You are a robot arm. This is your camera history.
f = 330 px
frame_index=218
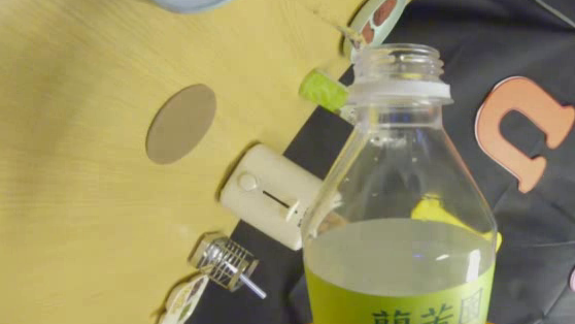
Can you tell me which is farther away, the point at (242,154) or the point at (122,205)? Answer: the point at (242,154)
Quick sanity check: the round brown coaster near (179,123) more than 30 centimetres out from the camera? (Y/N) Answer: Y
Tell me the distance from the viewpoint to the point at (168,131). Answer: approximately 42.0 centimetres
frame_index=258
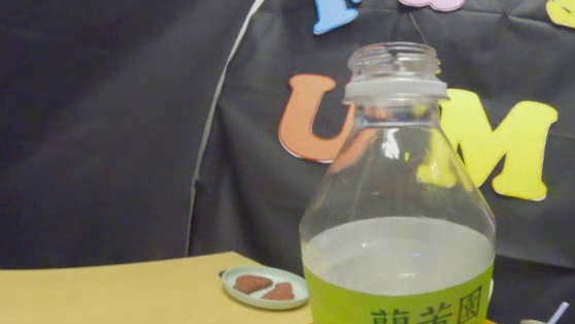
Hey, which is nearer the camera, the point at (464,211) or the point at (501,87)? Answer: the point at (464,211)
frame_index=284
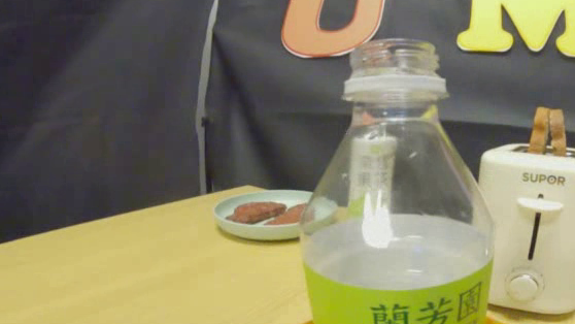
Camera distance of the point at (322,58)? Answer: approximately 72.8 centimetres
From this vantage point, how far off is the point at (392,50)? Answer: approximately 9.7 centimetres
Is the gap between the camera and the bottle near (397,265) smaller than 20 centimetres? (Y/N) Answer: Y
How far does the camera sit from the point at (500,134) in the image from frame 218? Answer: approximately 73.1 centimetres
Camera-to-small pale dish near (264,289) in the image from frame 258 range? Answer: approximately 72.4 centimetres
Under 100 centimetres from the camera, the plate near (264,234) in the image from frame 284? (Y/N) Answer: Y
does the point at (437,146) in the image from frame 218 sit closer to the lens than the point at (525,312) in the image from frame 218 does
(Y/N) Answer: Y
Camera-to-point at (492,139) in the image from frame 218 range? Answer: approximately 73.5 centimetres
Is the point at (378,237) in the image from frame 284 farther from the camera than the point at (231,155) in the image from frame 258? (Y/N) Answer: N
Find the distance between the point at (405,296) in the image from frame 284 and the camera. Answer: approximately 7.8 centimetres
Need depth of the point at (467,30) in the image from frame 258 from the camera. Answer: approximately 76.3 centimetres
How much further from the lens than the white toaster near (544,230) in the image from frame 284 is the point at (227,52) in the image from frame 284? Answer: approximately 71.7 centimetres
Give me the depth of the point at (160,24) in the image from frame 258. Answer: approximately 102.9 centimetres
